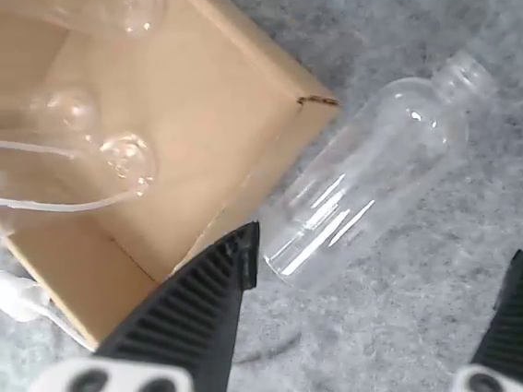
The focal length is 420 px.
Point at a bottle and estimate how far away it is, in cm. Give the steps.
Location: (404, 140)
Edge pixels: (274, 271), (480, 65)
Apparent size = √((480 - 274)² + (271 - 65)²) = 291 px
Physical size ≈ 14.2 cm
Distance = focal length · physical size / apparent size = 420 · 14.2 / 291 = 20.5 cm
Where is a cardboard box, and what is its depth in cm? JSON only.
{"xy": [228, 110], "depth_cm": 21.7}
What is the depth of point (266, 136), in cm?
21.3
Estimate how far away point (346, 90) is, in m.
0.195
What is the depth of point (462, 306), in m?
0.190
